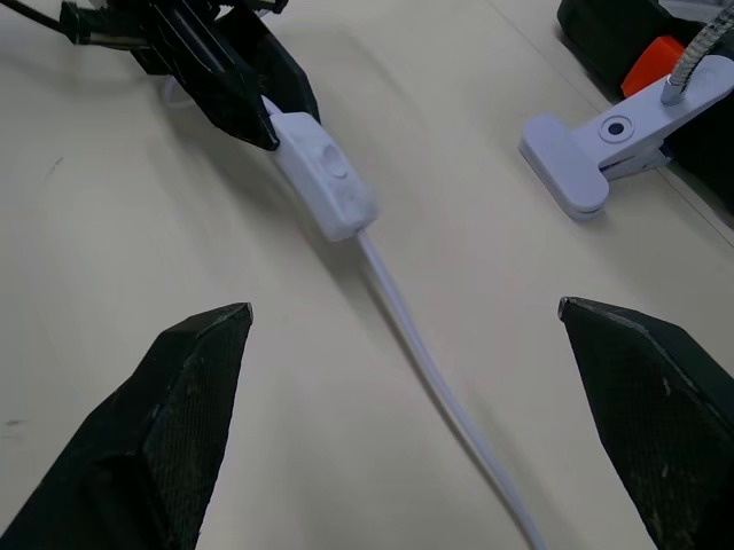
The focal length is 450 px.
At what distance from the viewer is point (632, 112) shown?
25.9 centimetres

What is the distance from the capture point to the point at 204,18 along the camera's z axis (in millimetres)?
185

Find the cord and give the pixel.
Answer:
[424,356]

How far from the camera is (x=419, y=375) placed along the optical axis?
0.21 meters

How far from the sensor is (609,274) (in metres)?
0.26

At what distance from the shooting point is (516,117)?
1.043ft

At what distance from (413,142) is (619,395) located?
0.764 ft

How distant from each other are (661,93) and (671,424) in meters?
0.26

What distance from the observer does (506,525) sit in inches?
7.12

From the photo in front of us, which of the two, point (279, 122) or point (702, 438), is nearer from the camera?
point (702, 438)

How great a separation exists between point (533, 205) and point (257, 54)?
17.9 centimetres

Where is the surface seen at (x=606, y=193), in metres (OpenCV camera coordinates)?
(0.146, -0.049, 0.267)

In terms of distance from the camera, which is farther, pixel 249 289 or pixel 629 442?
pixel 249 289

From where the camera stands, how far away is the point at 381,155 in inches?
10.83

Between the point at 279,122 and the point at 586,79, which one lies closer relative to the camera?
the point at 279,122

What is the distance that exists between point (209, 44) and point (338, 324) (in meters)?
0.13

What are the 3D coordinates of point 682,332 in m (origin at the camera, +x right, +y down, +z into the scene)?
(0.052, 0.009, 0.072)

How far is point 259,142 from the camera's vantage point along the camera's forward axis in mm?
179
